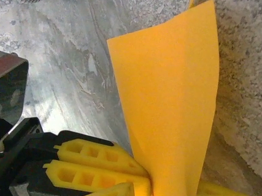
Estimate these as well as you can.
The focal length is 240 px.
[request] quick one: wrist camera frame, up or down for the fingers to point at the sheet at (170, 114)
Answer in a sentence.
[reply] For the fingers to point right at the sheet at (170, 114), the wrist-cam view says move up.
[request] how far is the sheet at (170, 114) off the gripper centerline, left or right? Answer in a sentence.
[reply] Centering the tool tip on the sheet at (170, 114) calls for a sideways translation of 0.2 inches right.
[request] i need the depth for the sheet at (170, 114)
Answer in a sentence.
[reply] The camera sees the sheet at (170, 114) at a depth of 4.7 inches.
